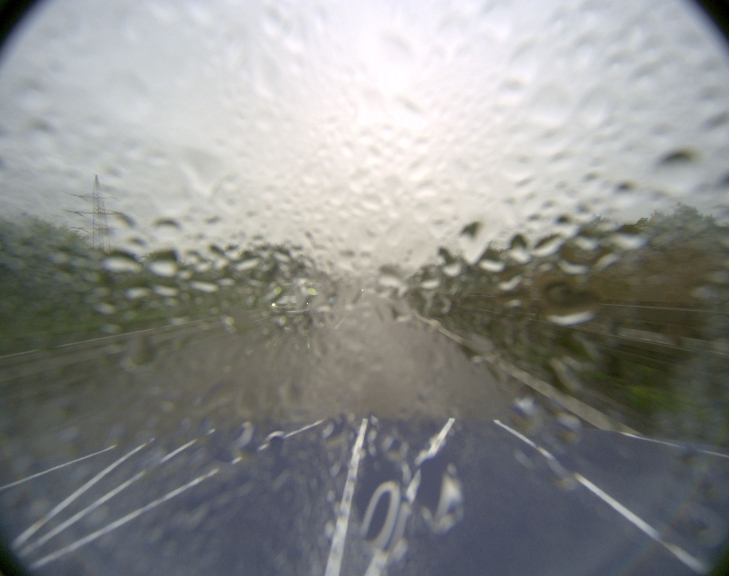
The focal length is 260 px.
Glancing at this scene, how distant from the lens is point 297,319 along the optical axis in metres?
11.5

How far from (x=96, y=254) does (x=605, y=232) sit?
54.7 meters

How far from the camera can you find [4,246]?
13.6m

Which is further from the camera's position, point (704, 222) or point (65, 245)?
point (704, 222)

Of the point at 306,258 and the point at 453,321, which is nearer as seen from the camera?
the point at 453,321

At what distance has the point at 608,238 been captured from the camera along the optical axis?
1459 inches

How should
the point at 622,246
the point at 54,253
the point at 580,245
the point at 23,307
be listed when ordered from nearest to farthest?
the point at 23,307 → the point at 54,253 → the point at 622,246 → the point at 580,245

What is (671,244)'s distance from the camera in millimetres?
25605

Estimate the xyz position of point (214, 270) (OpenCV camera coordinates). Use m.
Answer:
(-19.56, -2.67, 32.98)

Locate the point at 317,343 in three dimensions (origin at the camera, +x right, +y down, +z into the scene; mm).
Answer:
(-1478, 1599, 7827)

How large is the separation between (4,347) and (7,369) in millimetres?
5774

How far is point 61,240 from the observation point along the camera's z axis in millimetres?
15008

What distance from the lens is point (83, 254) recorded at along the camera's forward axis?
1587cm

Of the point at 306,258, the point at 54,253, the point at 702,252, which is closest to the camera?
the point at 54,253

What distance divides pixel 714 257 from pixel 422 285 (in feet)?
84.6

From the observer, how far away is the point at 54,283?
14.2m

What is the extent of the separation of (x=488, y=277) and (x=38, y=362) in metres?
68.3

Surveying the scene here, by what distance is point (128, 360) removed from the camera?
6520 millimetres

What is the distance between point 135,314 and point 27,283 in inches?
195

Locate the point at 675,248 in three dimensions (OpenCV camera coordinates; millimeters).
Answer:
(31292, -4233, 25845)

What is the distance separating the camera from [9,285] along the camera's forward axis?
531 inches

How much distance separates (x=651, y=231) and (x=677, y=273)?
26.5ft

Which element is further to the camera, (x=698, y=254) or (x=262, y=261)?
(x=262, y=261)
